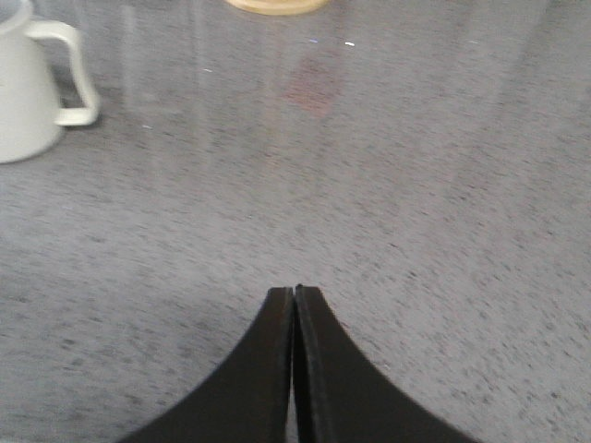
> please estimate depth for the spot at pixel (114, 192)
Use millimetres. Use a full sentence.
Along the camera's viewing axis, the spot at pixel (114, 192) is 316 mm out.
> The spot at pixel (557, 205) or the spot at pixel (380, 120), farther from camera? Use a full sentence.
Between the spot at pixel (557, 205) and the spot at pixel (380, 120), the one lying at greater depth is the spot at pixel (380, 120).
> Between the spot at pixel (411, 318) and the spot at pixel (192, 129), what's closest to the camera? Use a full sentence.
Of the two, the spot at pixel (411, 318) and the spot at pixel (192, 129), the one nearest the camera is the spot at pixel (411, 318).
> Pick the farther one: the spot at pixel (261, 396) or the spot at pixel (186, 170). Use a full sentence.
In terms of distance to the camera, between the spot at pixel (261, 396) and the spot at pixel (186, 170) the larger belongs to the spot at pixel (186, 170).
> What's the straight distance from the spot at pixel (114, 192) over to the spot at pixel (380, 120)? Use millimetres. Use a full sentence.
From the spot at pixel (114, 192) to the spot at pixel (380, 120) it is 220 mm.
